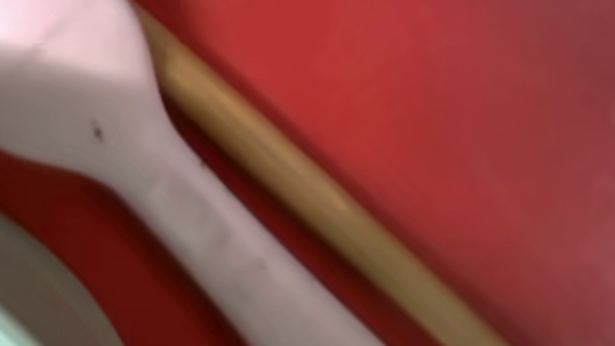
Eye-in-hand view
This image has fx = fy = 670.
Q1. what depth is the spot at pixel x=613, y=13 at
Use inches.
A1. About 4.4 in

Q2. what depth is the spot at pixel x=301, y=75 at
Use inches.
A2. About 4.1 in

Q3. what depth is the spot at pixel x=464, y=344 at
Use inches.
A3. About 4.5 in

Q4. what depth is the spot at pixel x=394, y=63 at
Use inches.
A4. About 4.2 in

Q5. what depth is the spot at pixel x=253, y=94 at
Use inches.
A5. About 4.0 in

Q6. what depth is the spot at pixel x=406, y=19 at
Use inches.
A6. About 4.1 in

